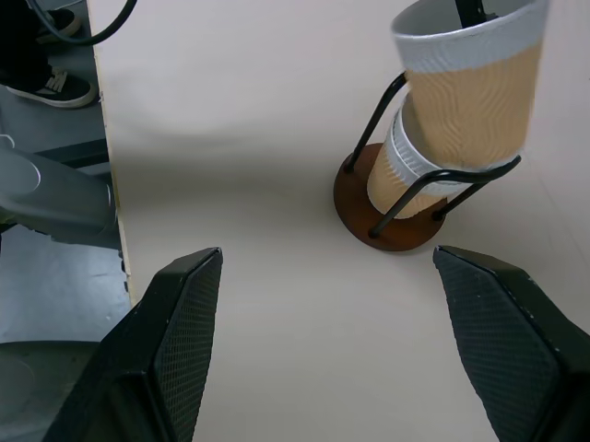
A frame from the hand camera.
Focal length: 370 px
Input: Estimate the camera's range to the surface at <313, 235>.
Output: ~0.318 m.
Input: From this vantage point, how far off is the surface at <401, 256>?
Output: ~0.321 m.
Input: Work out how far the surface at <401, 256> is from the surface at <156, 131>.
Output: ~0.251 m.
Input: Where along the depth axis is the surface at <75, 194>, counting from the camera?
Output: ~0.441 m.
Input: dist the surface at <75, 194> to the surface at <277, 157>?
Output: ~0.272 m.
Input: Could you estimate how far the surface at <254, 170> is from the camera?
Output: ~0.333 m.
Input: What's the camera's distance to the surface at <277, 157>?
Output: ~0.340 m.
